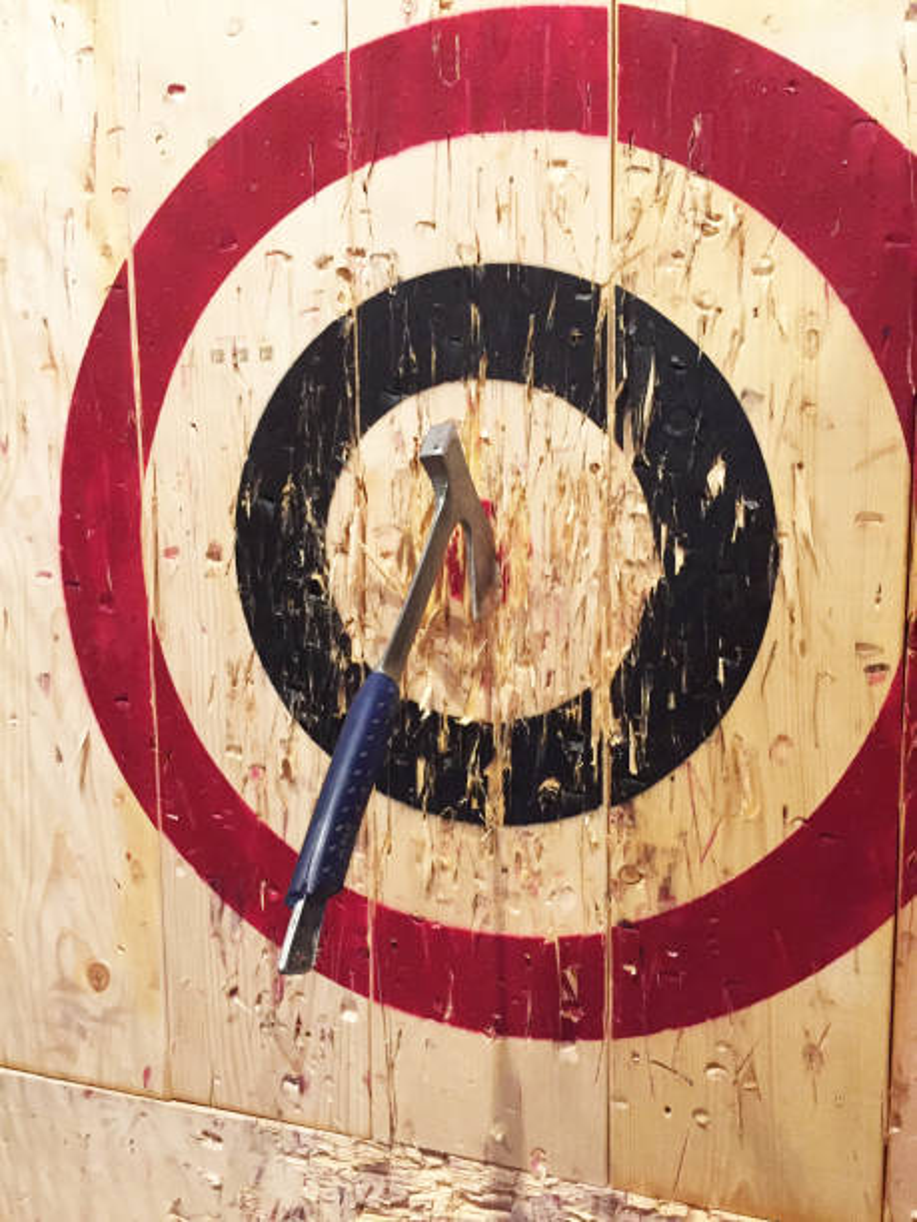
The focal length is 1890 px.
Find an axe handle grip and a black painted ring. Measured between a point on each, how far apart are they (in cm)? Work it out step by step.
Axe handle grip: pixel (346, 791), depth ≈ 125.6 cm
Black painted ring: pixel (664, 464), depth ≈ 133.1 cm
Gap in the image plane ≈ 31.2 cm
Depth gap = 133.1 - 125.6 = 7.5 cm
Straight-line distance = sqrt(gap in the image plane^2 + depth gap^2) = sqrt(31.2^2 + 7.5^2) = 32.1 cm
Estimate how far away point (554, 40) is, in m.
1.30
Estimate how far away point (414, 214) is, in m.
1.36
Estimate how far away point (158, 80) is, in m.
1.41
